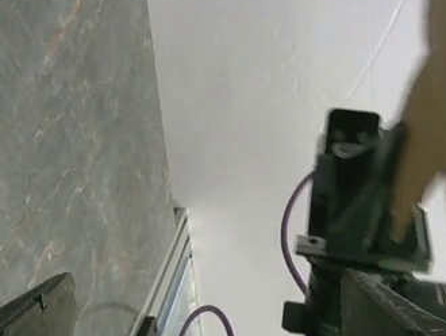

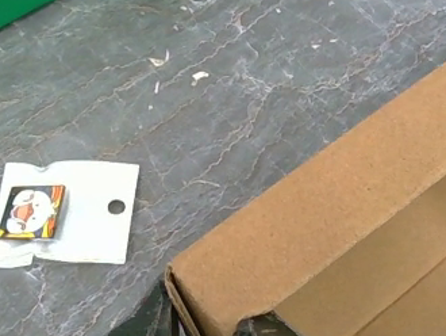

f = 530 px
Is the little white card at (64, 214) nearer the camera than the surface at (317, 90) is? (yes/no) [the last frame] yes
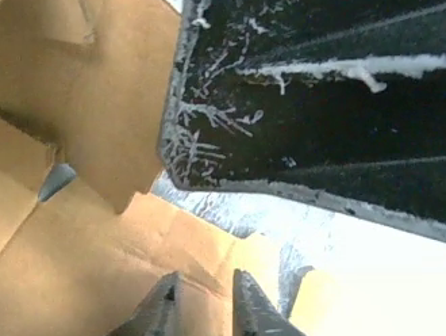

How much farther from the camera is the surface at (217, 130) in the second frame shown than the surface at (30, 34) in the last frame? 14.7 centimeters
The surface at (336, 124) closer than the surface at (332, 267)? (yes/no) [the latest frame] yes
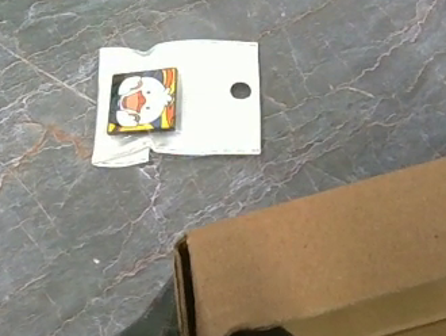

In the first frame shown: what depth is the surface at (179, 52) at 62.3 centimeters
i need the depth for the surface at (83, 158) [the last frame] 20.6 centimeters
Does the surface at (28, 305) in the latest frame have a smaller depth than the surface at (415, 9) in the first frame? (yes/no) yes
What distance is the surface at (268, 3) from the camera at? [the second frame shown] 31.0 centimeters
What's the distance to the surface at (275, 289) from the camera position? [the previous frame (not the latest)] 16.4 centimeters
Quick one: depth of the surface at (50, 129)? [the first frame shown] 34.6 centimeters
